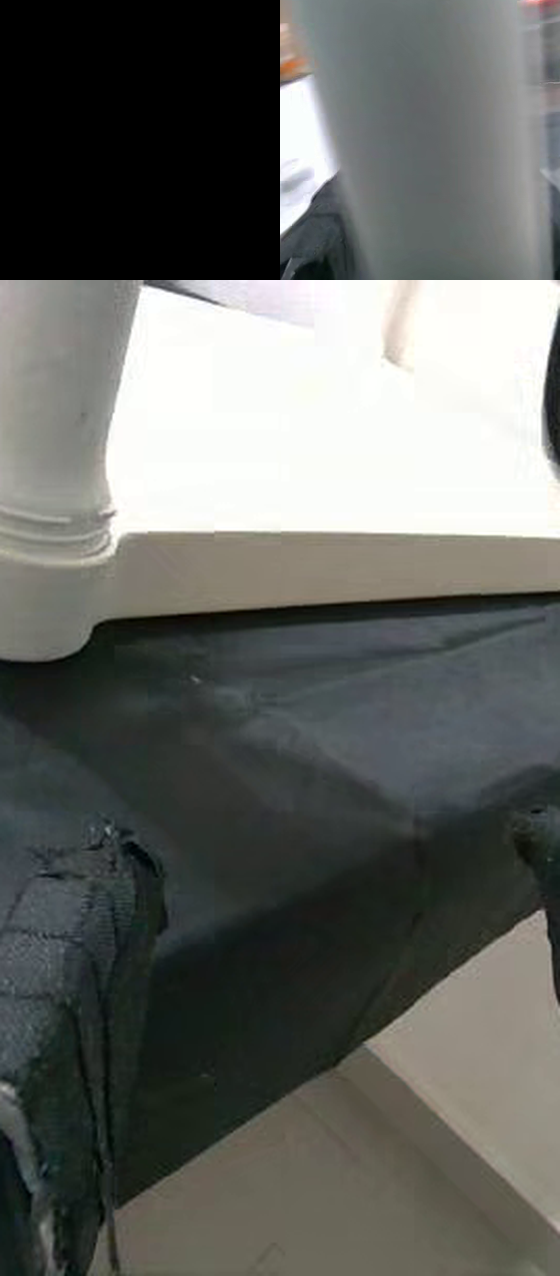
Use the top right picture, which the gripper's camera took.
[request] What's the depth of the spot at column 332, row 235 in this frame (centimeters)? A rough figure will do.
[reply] roughly 6 cm
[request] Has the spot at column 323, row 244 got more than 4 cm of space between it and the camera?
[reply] yep
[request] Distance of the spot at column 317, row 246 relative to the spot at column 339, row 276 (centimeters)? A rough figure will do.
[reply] roughly 1 cm
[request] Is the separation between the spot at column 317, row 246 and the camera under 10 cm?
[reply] yep
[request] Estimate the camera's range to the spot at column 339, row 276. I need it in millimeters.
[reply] roughly 65 mm
